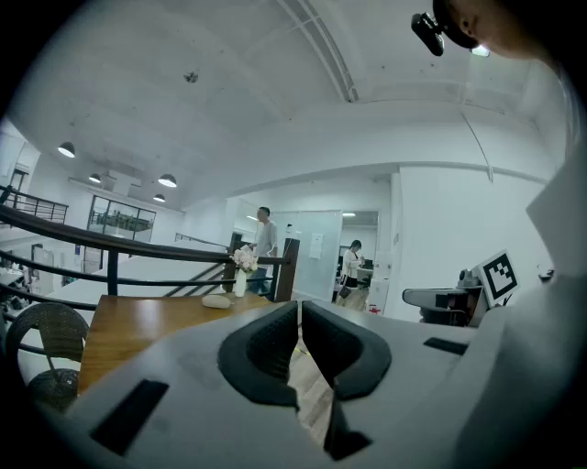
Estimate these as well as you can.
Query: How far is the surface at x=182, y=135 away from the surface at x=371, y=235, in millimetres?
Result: 5653 millimetres
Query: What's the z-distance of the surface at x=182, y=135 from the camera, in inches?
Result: Approximately 92.3 inches.
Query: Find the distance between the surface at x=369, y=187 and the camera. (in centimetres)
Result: Estimated at 309.2 centimetres.
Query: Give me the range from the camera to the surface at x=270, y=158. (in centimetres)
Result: I'd estimate 221.0 centimetres.
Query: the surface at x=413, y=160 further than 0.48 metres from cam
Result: Yes
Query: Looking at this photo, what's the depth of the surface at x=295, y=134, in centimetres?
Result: Looks like 200.8 centimetres.
